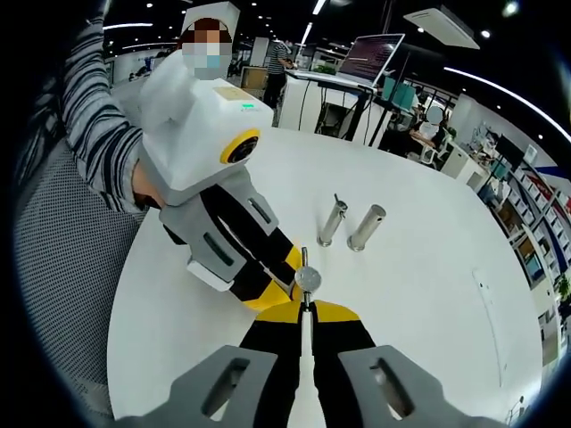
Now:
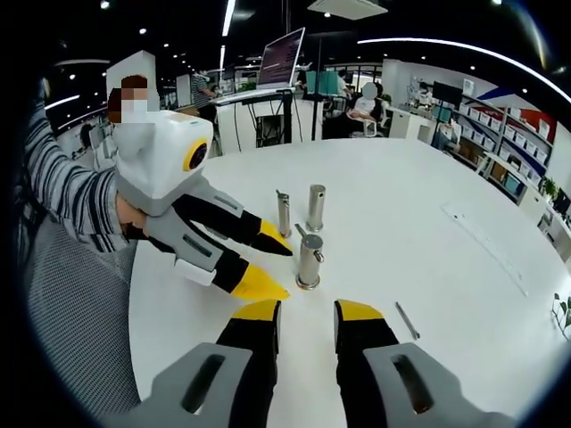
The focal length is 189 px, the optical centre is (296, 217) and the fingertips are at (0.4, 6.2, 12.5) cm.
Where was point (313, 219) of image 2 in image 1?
[358, 239]
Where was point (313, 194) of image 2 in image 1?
[371, 215]
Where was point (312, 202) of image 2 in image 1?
[366, 221]
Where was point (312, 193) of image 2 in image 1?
[370, 213]
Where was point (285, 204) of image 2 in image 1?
[341, 215]
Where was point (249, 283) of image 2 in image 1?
[267, 297]
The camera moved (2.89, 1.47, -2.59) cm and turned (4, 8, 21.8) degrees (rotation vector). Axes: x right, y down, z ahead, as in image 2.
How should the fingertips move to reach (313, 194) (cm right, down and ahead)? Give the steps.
In image 1: (371, 215)
Lens distortion: too large to triangulate
Depth: about 23.4 cm
Right of the camera = (x - centre x) * depth / focal length = (313 - 296) * 23.4 / 189 = 2.1 cm
Down from the camera = (y - centre y) * depth / focal length = (194 - 217) * 23.4 / 189 = -2.8 cm
Offset = (right, down, depth) - fingertips = (2.1, -2.8, 23.4) - (0.4, 6.2, 12.5) = (1.7, -9.0, 10.9) cm
Between the fingers? no
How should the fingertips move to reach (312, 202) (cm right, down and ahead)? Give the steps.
In image 1: (366, 221)
Lens distortion: too large to triangulate
Depth: about 24.2 cm
Right of the camera = (x - centre x) * depth / focal length = (312 - 296) * 24.2 / 189 = 2.0 cm
Down from the camera = (y - centre y) * depth / focal length = (202 - 217) * 24.2 / 189 = -1.9 cm
Offset = (right, down, depth) - fingertips = (2.0, -1.9, 24.2) - (0.4, 6.2, 12.5) = (1.6, -8.1, 11.7) cm
Between the fingers? no
